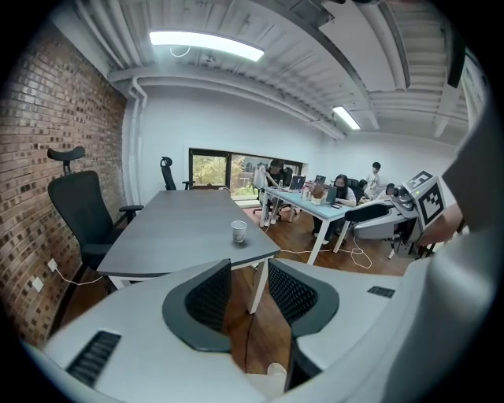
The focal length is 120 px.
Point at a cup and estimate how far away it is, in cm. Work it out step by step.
Pixel: (240, 237)
Edge pixels: (239, 220), (239, 242)
Size in the image = 242 − 220 = 22 px
True size ≈ 10.2 cm
Distance = focal length × true size ÷ size in the image = 120 × 10.2 ÷ 22 = 55.6 cm
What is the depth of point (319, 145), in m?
3.643
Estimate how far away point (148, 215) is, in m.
0.632
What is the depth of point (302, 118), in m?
2.347
